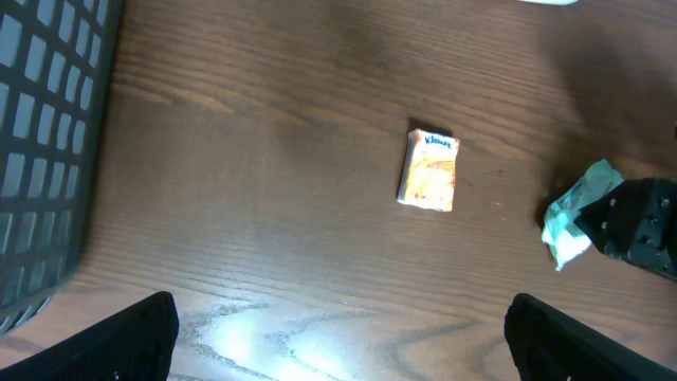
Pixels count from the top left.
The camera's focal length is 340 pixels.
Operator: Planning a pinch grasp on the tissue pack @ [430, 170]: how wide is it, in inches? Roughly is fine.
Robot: The tissue pack @ [430, 170]: about 2 in.
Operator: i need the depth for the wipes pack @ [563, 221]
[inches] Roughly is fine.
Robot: I'd estimate 14 in.
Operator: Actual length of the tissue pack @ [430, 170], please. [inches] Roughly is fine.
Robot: Around 3 in, longest side.
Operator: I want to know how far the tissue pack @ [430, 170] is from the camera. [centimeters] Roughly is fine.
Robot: I'd estimate 33 cm.
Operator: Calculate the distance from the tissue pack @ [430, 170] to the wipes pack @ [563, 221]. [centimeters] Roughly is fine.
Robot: They're about 16 cm apart.
